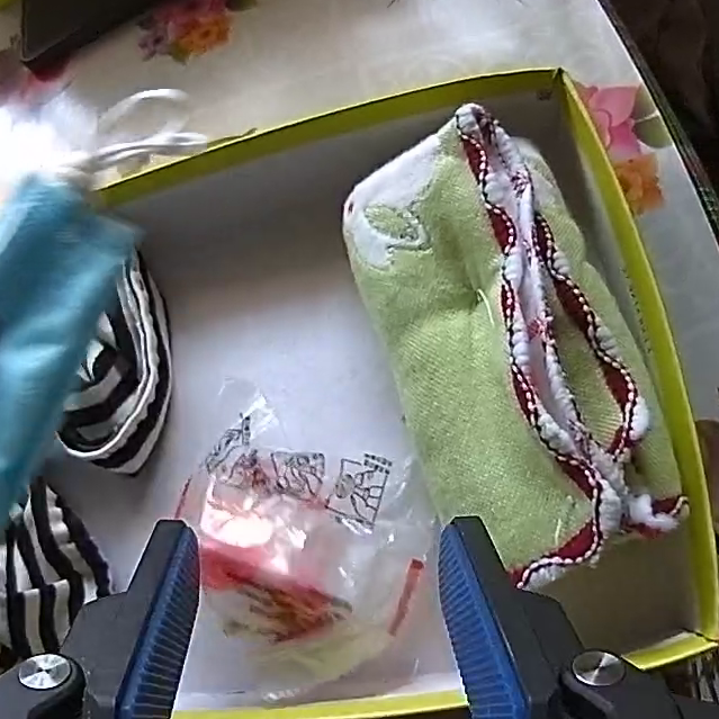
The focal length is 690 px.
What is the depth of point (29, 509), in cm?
19.6
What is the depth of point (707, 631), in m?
0.12
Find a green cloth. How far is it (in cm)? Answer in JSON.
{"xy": [424, 257], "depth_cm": 16.6}
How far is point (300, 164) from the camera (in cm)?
19.9
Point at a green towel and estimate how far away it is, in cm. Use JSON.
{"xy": [524, 388], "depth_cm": 13.3}
